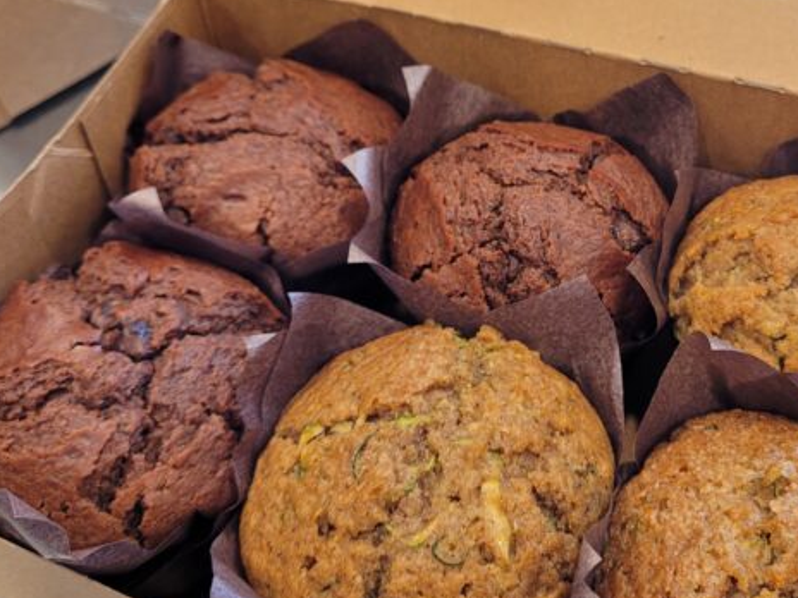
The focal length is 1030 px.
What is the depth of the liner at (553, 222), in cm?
32.7
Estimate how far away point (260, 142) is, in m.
0.308
